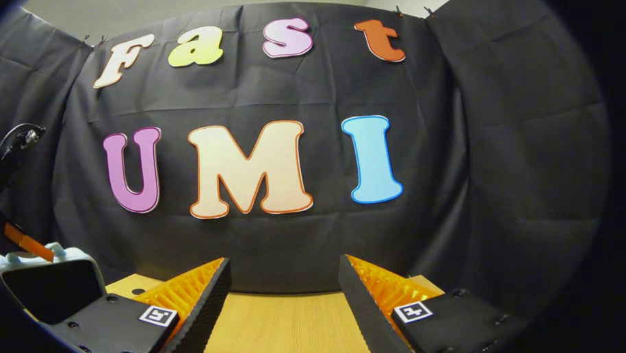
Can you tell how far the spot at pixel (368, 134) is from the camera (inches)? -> 26.4 in
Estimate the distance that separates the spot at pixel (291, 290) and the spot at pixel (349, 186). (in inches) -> 16.9 in
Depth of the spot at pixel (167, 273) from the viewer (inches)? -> 22.0 in
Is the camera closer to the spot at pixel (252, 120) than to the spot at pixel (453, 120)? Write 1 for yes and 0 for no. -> 1
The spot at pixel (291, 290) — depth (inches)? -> 24.7 in
